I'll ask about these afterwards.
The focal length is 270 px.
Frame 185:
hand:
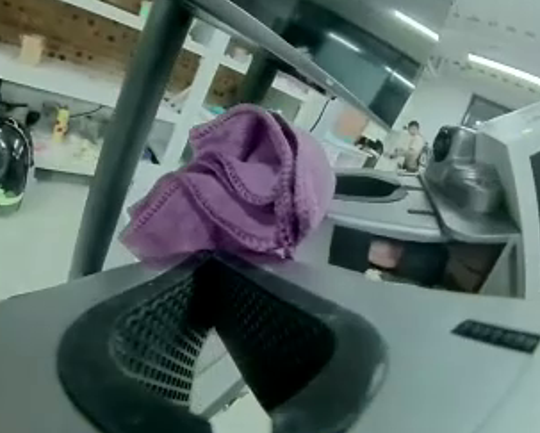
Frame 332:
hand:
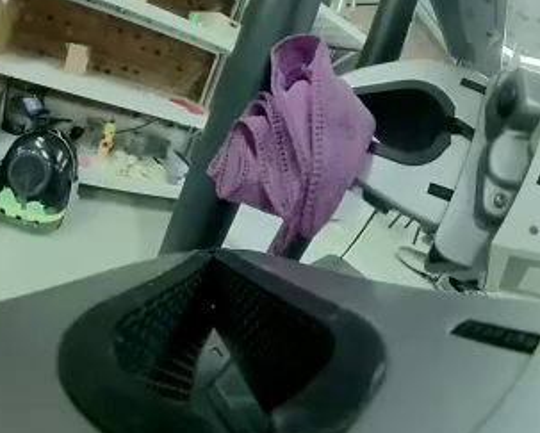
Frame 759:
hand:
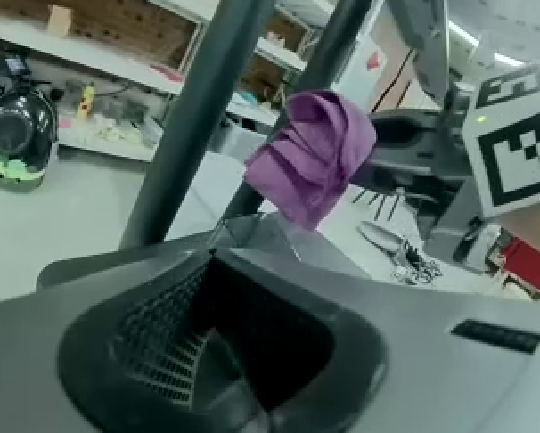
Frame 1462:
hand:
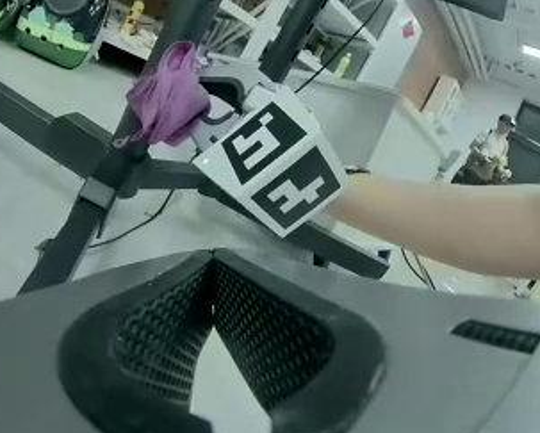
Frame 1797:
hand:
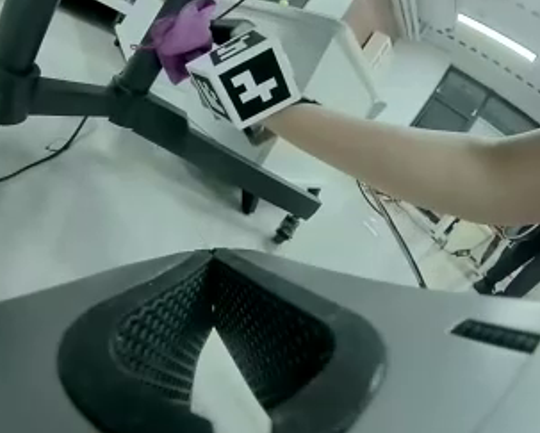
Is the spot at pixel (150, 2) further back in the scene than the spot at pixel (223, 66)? yes
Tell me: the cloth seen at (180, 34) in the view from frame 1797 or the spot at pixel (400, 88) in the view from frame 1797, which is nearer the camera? Pretty sure it's the cloth seen at (180, 34) in the view from frame 1797.
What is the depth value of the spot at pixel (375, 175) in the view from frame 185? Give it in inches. 6.9 inches, roughly.
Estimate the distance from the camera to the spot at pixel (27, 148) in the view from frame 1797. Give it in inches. The camera is 10.9 inches from the spot at pixel (27, 148) in the view from frame 1797.
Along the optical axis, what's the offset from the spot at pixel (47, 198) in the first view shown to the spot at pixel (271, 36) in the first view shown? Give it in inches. That's about -36.9 inches.
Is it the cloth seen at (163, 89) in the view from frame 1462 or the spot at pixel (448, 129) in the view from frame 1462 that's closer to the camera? The cloth seen at (163, 89) in the view from frame 1462 is nearer.
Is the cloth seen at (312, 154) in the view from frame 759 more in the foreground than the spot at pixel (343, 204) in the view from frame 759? yes
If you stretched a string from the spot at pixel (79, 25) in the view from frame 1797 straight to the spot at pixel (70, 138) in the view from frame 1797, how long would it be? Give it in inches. 35.8 inches
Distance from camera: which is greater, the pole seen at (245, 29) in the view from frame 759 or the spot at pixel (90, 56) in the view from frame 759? The spot at pixel (90, 56) in the view from frame 759.
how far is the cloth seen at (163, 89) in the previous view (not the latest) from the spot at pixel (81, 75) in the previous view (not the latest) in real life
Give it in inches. 36.1 inches or so.
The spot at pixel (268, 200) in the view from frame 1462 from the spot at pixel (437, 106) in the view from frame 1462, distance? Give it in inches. It's about 183.7 inches.
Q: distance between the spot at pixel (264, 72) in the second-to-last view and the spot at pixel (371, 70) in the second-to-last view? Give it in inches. Just about 78.3 inches.
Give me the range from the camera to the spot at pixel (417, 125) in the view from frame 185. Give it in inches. Looks like 176.8 inches.
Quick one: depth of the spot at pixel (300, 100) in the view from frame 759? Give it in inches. It's about 8.6 inches away.
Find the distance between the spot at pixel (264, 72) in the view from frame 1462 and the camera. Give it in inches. It's 15.8 inches away.
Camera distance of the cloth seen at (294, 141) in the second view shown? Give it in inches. That's 4.6 inches.
